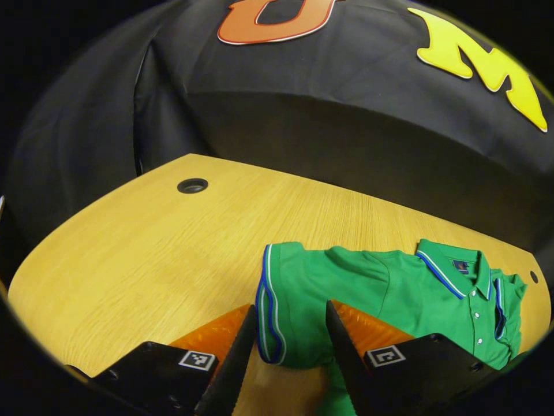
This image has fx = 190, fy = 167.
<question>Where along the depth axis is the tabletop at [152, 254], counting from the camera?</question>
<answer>16.8 cm</answer>
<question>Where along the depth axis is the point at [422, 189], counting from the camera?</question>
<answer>29.8 cm</answer>
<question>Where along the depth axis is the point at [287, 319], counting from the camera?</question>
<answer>11.9 cm</answer>
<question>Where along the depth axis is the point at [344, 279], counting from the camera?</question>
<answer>16.8 cm</answer>
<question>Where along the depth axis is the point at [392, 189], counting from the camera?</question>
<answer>33.2 cm</answer>
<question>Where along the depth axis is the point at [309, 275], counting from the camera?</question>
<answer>17.2 cm</answer>
